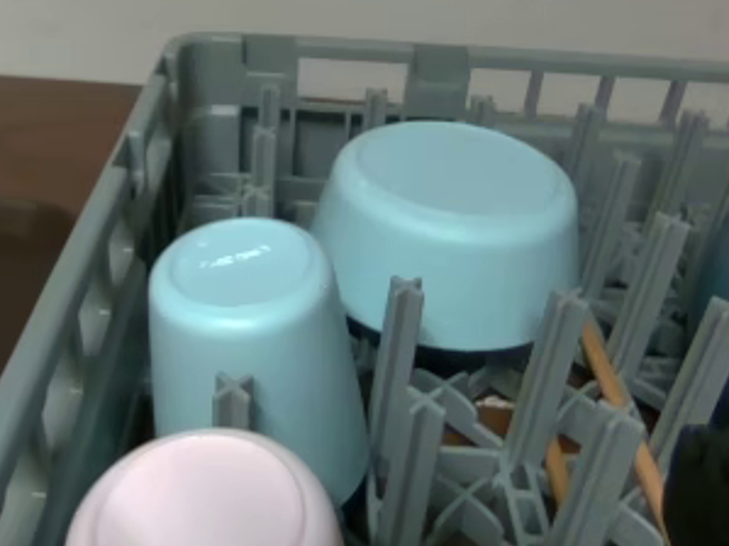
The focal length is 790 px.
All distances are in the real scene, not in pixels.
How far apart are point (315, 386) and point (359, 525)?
0.067 m

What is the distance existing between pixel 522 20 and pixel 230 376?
441mm

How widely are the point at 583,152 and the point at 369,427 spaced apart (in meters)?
0.204

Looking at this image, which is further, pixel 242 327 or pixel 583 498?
pixel 583 498

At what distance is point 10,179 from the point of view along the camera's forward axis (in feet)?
1.513

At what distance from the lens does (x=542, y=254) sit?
11.87 inches

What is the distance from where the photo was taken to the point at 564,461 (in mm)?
305

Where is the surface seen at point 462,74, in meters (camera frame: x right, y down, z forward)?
(0.050, -0.105, 0.420)

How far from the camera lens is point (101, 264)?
267 millimetres

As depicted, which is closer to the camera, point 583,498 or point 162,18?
point 583,498

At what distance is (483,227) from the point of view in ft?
0.958

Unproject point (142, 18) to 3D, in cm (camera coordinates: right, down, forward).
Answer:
(-16.7, -19.2, 56.8)

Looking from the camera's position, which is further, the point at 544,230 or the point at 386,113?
the point at 386,113

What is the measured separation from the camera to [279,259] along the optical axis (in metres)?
0.239

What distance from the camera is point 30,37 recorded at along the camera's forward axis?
0.574 meters

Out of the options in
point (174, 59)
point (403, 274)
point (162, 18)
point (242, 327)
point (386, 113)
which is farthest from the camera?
point (162, 18)

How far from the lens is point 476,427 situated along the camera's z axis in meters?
0.320

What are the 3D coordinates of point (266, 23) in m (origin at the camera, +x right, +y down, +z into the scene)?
(-0.073, -0.187, 0.574)

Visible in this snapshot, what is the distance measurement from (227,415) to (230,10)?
0.425m

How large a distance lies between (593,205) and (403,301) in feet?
0.648

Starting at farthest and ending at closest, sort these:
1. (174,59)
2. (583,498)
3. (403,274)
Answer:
(174,59) → (403,274) → (583,498)

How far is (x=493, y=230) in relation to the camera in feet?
0.958

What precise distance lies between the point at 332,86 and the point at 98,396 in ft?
0.813
